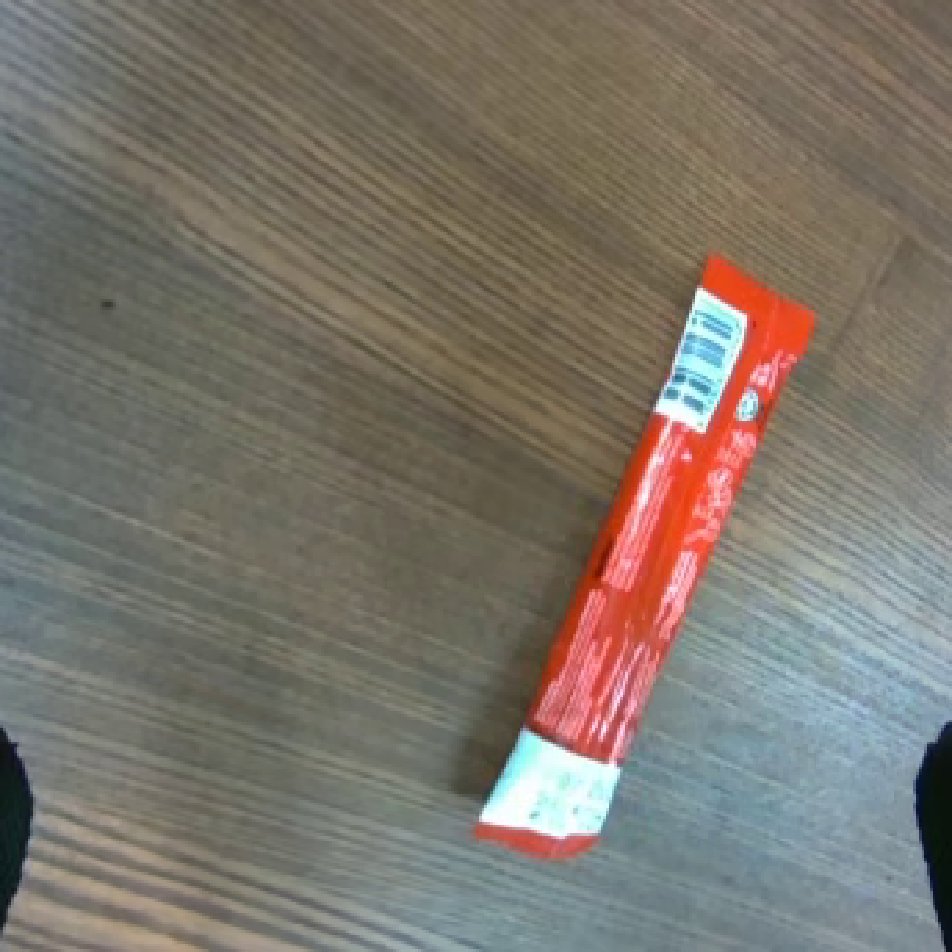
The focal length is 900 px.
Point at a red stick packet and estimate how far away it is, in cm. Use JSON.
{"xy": [748, 327], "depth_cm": 22.9}
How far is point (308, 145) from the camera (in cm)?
19.4
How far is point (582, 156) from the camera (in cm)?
21.1
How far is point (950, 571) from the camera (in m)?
0.261
